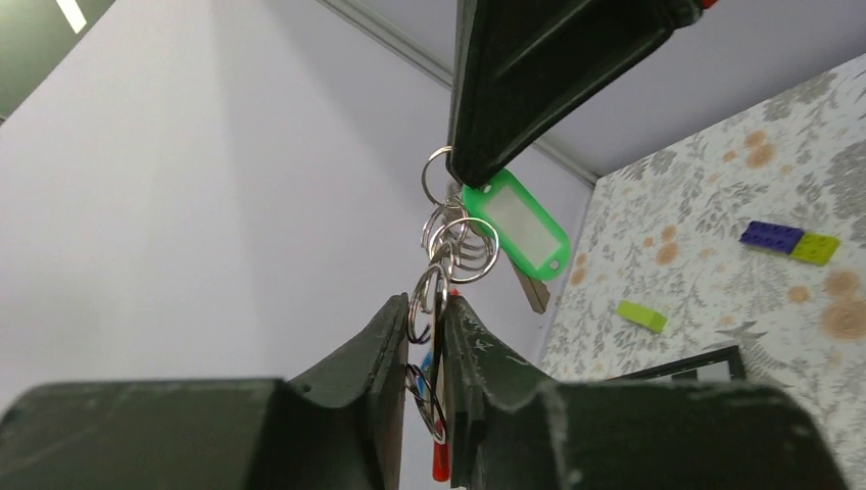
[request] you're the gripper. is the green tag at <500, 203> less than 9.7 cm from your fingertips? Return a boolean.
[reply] True
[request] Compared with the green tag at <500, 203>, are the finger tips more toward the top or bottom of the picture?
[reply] Bottom
